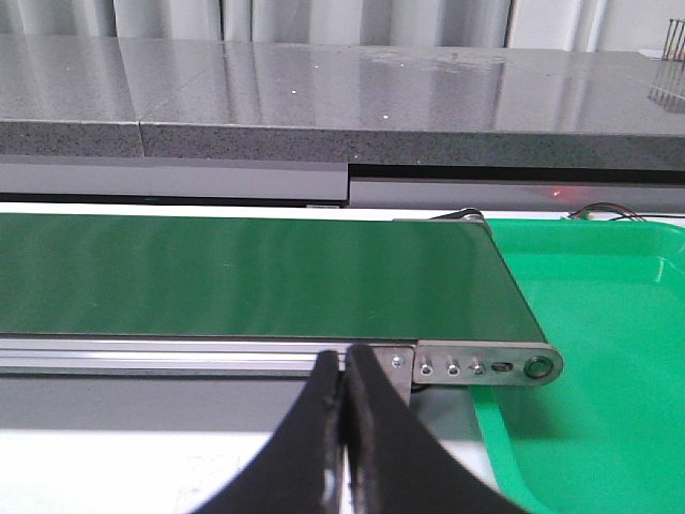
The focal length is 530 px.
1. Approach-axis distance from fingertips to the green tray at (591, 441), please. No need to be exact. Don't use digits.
Six inches
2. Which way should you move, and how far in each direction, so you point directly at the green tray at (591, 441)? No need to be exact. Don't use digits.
Six inches to the right, six inches down
